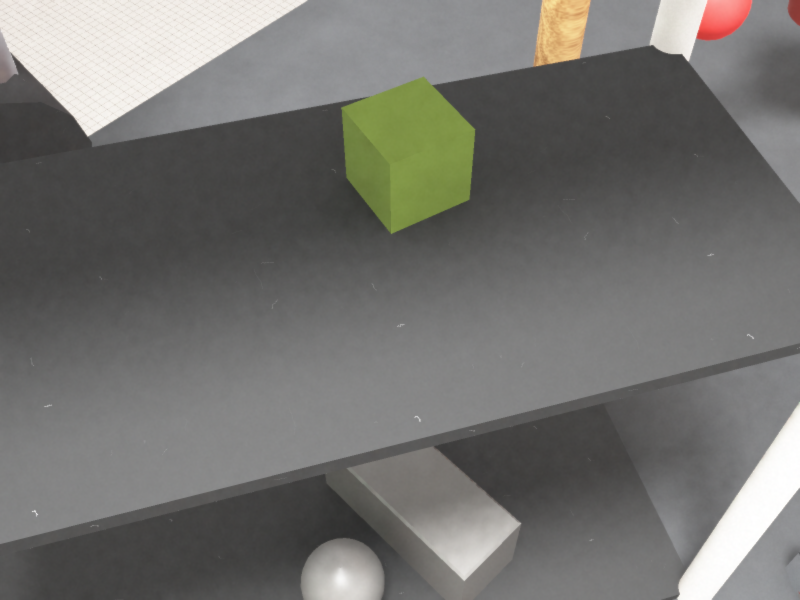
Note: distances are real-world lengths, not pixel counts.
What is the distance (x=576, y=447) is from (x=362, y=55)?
1.348 feet

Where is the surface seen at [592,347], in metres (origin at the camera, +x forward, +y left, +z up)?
(0.272, -0.060, -0.015)

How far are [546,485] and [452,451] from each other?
0.06 m

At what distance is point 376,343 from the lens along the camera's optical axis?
274 millimetres

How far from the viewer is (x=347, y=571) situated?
1.407 feet

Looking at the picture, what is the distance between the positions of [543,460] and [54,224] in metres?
0.32

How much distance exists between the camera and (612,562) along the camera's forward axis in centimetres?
47.5

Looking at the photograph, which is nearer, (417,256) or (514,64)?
(417,256)

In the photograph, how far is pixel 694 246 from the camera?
0.978ft

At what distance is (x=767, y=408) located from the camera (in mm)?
542

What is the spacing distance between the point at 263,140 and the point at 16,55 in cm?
210.5

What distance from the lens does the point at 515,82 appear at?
353 millimetres

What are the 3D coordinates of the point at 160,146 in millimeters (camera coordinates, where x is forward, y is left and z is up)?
(330, 90, 58)

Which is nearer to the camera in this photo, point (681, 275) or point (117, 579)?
point (681, 275)

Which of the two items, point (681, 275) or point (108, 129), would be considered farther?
point (108, 129)

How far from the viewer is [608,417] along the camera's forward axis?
0.53 meters

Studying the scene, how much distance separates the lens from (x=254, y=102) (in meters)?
0.72

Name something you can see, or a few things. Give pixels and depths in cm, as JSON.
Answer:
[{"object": "ball", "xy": [342, 572], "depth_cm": 42.8}]
